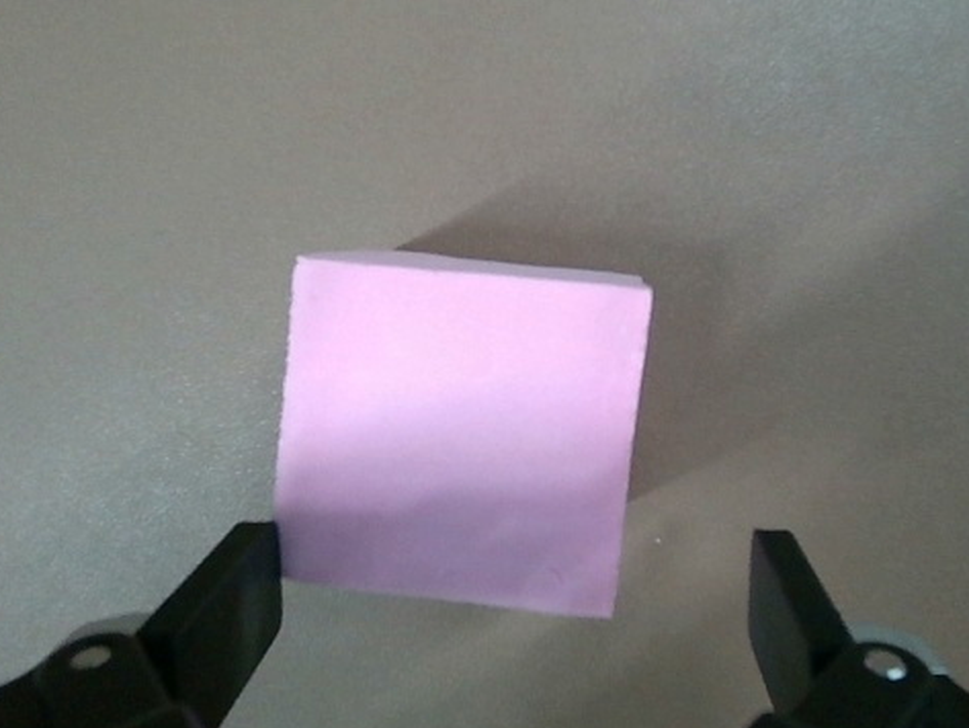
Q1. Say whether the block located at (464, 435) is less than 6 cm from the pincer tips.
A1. Yes.

